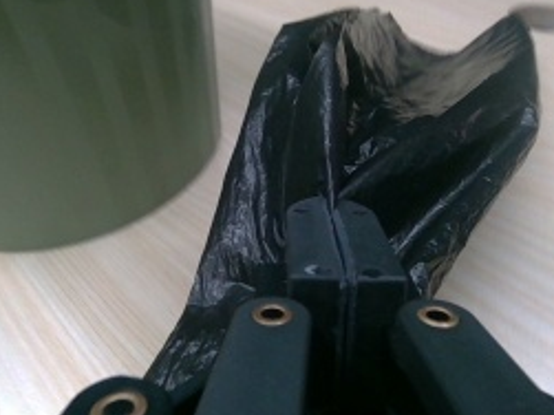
Input: depth of the spot at pixel (153, 190)
Tell me briefly.
Output: About 22.1 cm.
Input: Is it the spot at pixel (140, 73) or the spot at pixel (14, 7) that's farther from the camera? Tell me briefly.
Output: The spot at pixel (140, 73) lies farther out.
Input: farther from camera: the spot at pixel (519, 3) or the spot at pixel (20, 318)? Tell me briefly.
Output: Looks like the spot at pixel (519, 3).
Input: What depth does the camera see the spot at pixel (87, 290) at? Tell me briefly.
Output: Estimated at 19.8 cm.
Input: Estimate the distance that separates the spot at pixel (140, 73) and the spot at pixel (49, 349). Tell me briefly.
Output: Straight line: 10.8 cm.
Input: Estimate the camera's range to the spot at pixel (49, 349). Tell me briefly.
Output: It's 17.9 cm away.
